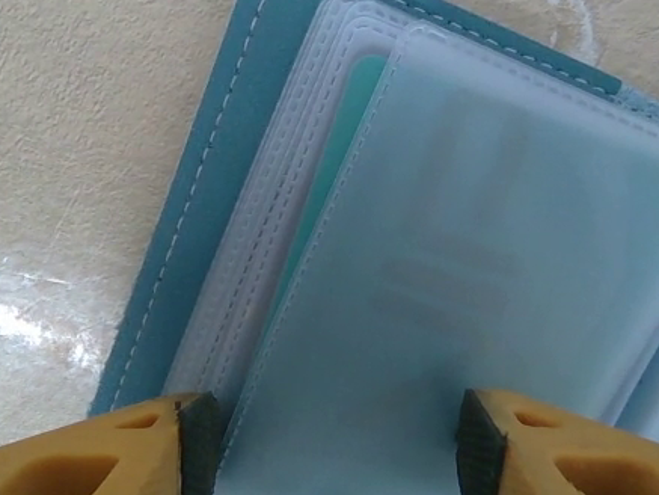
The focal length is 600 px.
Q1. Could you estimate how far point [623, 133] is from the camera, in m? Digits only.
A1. 0.085

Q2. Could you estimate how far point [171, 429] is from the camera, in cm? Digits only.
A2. 7.9

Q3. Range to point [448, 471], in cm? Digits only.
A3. 9.9

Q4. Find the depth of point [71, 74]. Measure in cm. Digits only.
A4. 9.2

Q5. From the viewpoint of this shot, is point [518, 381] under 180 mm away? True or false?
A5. True

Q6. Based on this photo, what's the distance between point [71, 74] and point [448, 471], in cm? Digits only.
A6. 8.8

